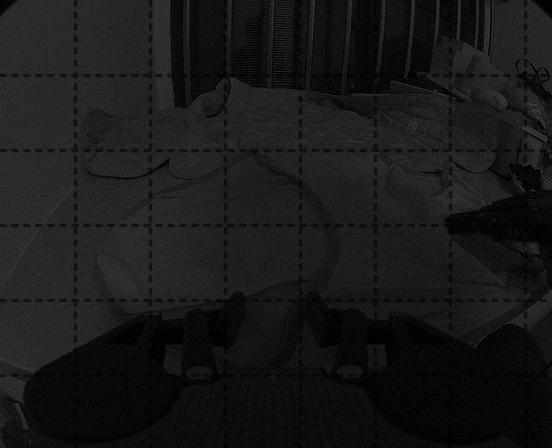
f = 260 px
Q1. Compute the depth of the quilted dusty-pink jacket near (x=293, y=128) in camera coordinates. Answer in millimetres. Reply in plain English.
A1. Roughly 511 millimeters from the viewpoint.

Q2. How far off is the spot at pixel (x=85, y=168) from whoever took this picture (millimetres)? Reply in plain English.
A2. Close to 357 millimeters.

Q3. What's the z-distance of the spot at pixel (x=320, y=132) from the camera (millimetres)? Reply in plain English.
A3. 498 millimeters from the camera.

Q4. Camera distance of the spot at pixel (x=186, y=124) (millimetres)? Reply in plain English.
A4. The depth is 479 millimeters.

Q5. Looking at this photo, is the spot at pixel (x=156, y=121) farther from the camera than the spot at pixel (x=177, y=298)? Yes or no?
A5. yes

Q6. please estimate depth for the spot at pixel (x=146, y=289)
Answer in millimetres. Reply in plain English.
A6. Maybe 181 millimeters.

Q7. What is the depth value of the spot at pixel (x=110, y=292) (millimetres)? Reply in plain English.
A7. Estimated at 175 millimeters.

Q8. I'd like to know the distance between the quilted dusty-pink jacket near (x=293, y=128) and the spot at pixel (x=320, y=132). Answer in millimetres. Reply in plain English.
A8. Around 58 millimeters, point to point.

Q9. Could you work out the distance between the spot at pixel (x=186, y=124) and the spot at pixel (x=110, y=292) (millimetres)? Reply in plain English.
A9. 414 millimeters or so.

